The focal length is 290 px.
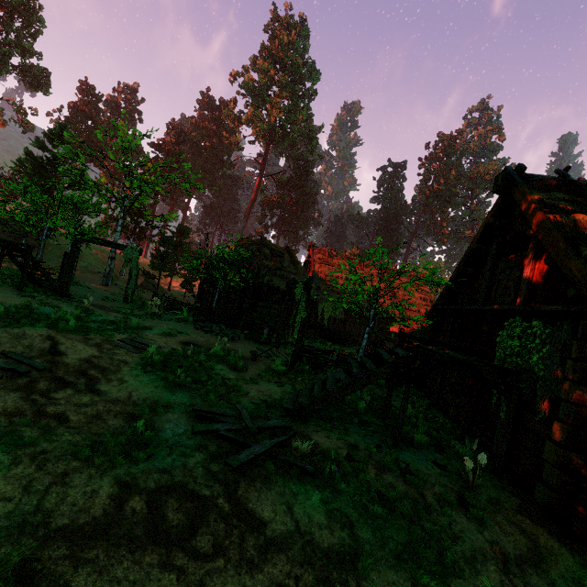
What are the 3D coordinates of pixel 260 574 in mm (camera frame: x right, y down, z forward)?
(-350, 3023, 3156)

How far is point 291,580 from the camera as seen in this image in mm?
3199

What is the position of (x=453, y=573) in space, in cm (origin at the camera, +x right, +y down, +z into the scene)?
(209, 367, 384)

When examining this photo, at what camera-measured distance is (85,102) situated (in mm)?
46594

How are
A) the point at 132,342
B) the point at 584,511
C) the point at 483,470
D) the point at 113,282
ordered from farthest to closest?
the point at 113,282, the point at 132,342, the point at 483,470, the point at 584,511

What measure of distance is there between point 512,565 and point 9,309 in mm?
14171

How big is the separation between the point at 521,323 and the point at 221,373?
786 cm

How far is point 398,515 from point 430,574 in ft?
2.40

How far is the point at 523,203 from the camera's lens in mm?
7867

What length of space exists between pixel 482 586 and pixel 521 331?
522 cm

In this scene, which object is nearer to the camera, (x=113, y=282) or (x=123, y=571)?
(x=123, y=571)

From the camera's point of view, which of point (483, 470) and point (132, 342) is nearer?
point (483, 470)

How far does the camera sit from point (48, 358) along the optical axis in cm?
687

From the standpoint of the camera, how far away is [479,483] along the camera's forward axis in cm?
553

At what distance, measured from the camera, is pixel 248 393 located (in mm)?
7574

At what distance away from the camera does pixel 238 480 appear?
435 centimetres

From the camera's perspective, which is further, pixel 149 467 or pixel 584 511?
pixel 584 511

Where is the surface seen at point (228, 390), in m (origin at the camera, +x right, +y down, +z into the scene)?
(-1.67, 2.50, 7.59)

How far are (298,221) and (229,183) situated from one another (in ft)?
59.3

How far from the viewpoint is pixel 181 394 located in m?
6.79

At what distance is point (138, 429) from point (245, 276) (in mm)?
13288

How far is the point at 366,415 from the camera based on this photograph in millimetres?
7723

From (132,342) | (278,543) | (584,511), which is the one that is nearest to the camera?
(278,543)
